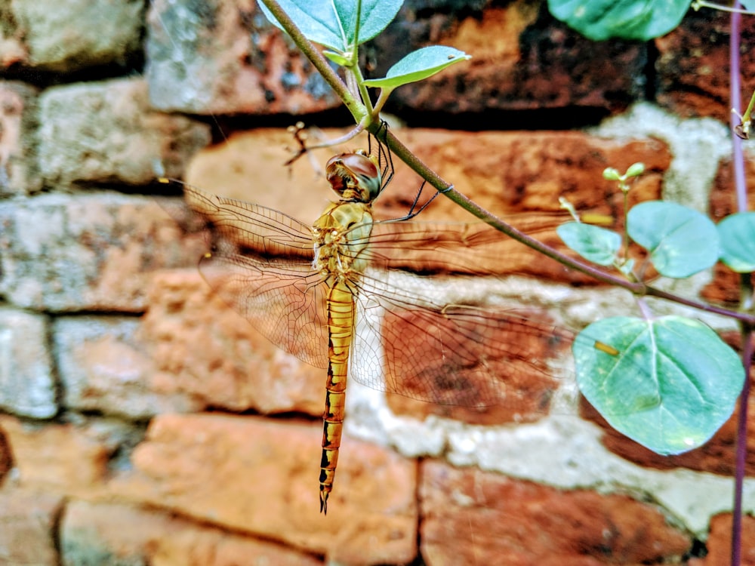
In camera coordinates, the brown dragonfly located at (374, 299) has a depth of 3 inches.
